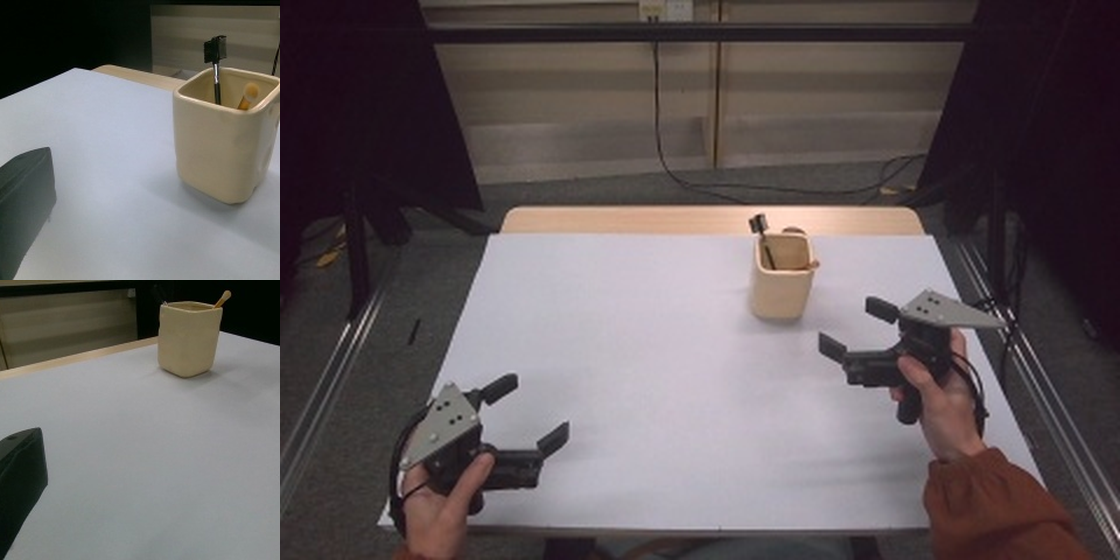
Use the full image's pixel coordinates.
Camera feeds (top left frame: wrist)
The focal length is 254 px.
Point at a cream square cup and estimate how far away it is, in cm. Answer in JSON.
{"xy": [226, 139], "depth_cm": 20.6}
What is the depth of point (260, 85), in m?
0.24
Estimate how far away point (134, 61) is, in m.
1.37
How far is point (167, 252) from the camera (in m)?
0.22
